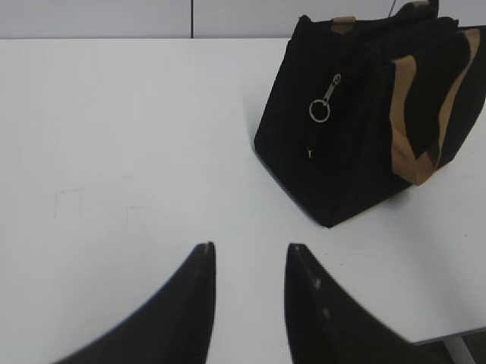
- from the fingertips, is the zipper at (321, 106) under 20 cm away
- no
